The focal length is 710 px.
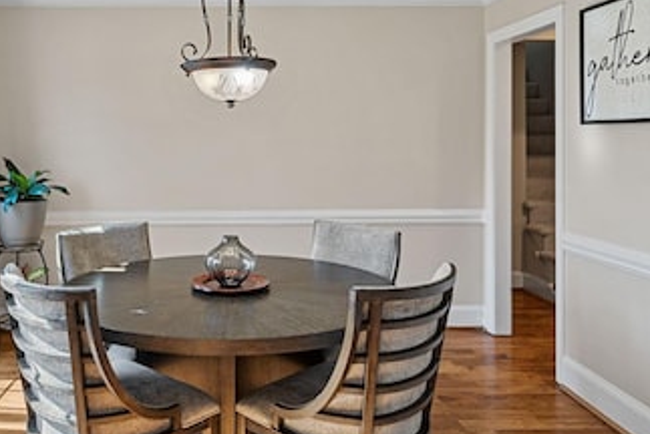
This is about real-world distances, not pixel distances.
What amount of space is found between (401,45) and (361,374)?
3.46 m

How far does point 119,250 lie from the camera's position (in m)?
3.65

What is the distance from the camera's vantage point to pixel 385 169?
5287mm

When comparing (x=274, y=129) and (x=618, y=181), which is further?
(x=274, y=129)

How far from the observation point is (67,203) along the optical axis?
4865 mm

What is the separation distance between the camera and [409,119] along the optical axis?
5.28 metres

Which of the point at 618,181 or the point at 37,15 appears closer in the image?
the point at 618,181

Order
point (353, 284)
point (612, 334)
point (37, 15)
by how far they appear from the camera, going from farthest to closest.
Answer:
1. point (37, 15)
2. point (612, 334)
3. point (353, 284)

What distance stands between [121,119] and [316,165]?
4.73 ft

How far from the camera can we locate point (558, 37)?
4180 mm

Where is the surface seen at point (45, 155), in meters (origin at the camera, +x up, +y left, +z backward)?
(0.43, 1.98, -4.81)

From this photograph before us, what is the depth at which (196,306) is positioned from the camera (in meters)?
2.67

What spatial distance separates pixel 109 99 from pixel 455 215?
2623 millimetres

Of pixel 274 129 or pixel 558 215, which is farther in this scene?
pixel 274 129

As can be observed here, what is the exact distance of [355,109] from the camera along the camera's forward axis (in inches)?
204

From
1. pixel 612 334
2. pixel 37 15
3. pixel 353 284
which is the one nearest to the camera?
pixel 353 284

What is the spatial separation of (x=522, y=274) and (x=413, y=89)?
2551mm

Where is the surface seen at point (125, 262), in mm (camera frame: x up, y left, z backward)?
(-238, 1038, -3641)

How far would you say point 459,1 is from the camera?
5225mm

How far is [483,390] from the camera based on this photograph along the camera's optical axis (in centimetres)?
416

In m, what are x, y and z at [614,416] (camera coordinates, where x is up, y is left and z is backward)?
(-0.93, -1.33, -3.76)

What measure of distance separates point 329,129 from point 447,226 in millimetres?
1107

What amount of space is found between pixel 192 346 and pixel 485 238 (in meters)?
3.52
